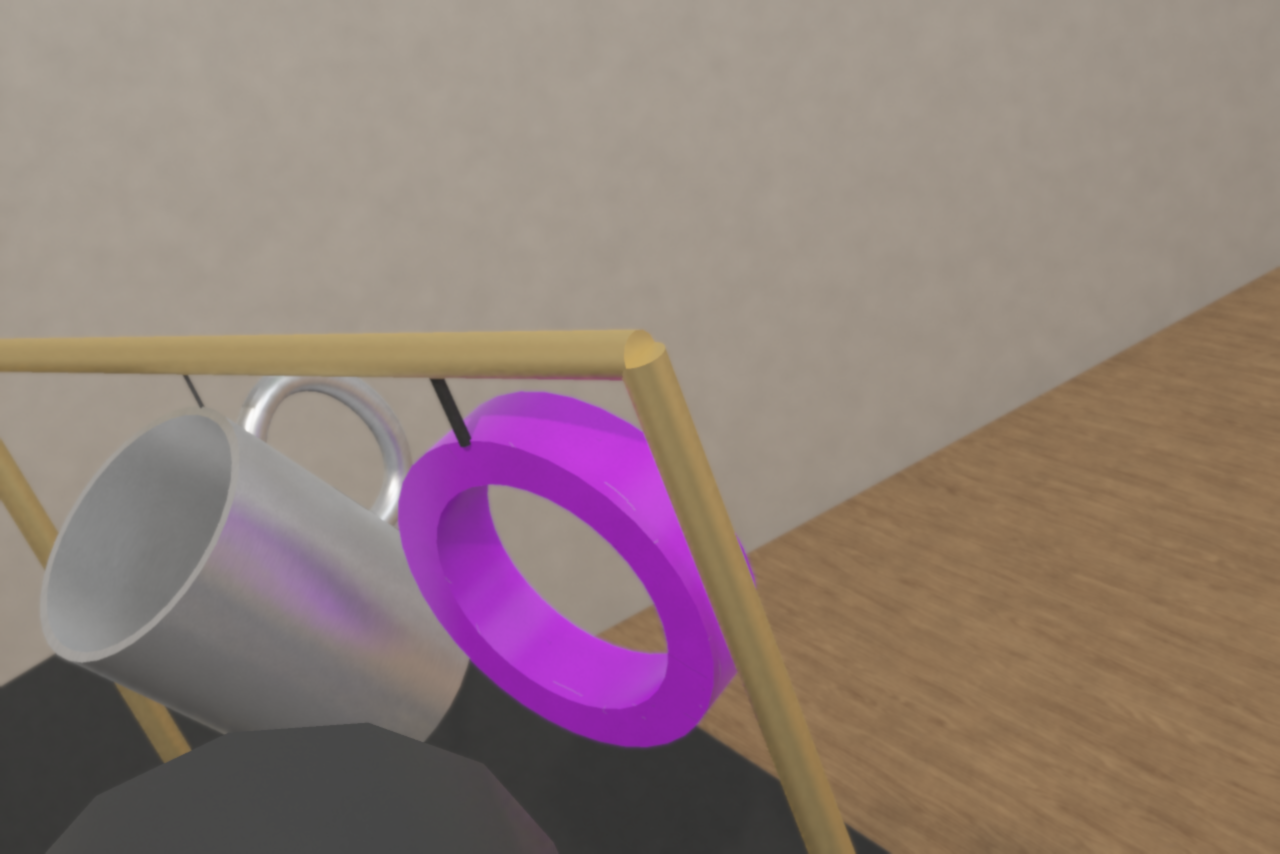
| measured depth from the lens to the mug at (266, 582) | 0.4 m |
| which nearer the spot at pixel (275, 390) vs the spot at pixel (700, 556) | the spot at pixel (700, 556) |
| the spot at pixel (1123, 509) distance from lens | 2.5 m |
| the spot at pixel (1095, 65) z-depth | 2.7 m |
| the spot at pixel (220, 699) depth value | 0.4 m |
